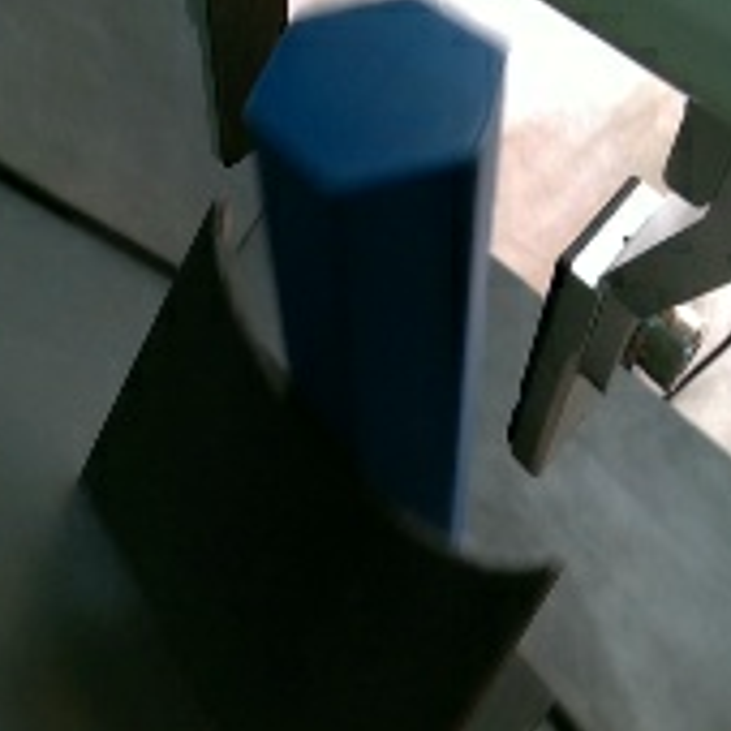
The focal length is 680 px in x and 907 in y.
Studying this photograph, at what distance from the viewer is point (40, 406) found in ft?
0.695

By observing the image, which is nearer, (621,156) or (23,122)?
(23,122)

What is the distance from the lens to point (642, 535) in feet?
1.305

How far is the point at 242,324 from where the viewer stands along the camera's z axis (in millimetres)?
178

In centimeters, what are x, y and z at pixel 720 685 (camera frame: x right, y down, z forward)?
(18.2, 12.4, 34.7)

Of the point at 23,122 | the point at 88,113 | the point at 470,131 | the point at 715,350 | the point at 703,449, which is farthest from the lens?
the point at 715,350

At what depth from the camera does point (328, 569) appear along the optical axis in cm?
15.3

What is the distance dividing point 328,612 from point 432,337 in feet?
0.172

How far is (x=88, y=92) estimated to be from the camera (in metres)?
0.403

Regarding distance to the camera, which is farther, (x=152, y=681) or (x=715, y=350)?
(x=715, y=350)

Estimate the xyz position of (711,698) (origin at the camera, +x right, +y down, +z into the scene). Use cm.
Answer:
(17.5, 12.7, 34.3)

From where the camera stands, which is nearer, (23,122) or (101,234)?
(23,122)

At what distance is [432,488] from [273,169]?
0.078 m

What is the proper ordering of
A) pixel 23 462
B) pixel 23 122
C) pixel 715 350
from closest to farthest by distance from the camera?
1. pixel 23 462
2. pixel 23 122
3. pixel 715 350

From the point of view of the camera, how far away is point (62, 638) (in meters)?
0.143

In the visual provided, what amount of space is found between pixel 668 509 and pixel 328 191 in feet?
1.188

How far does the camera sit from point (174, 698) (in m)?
0.155

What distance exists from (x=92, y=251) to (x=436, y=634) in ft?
1.013

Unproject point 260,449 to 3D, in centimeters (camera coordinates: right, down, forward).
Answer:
(-2.6, 1.6, 16.7)

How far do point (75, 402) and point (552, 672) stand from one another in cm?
25.1

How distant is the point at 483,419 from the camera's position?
1.441 feet

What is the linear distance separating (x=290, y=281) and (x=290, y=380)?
0.032 m

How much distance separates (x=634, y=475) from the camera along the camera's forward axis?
424mm
